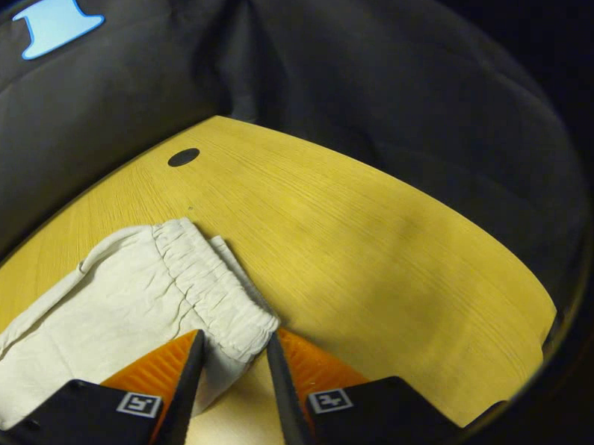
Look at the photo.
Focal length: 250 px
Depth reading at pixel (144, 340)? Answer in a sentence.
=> The depth of pixel (144, 340) is 12.7 centimeters.
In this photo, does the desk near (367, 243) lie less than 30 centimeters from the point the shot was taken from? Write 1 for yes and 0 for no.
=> 1
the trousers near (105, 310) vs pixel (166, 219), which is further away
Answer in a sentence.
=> Of the two, the trousers near (105, 310) and pixel (166, 219), the farther is pixel (166, 219).
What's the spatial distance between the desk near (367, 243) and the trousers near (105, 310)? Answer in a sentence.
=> The estimated distance from the trousers near (105, 310) to the desk near (367, 243) is 23.0 centimeters.
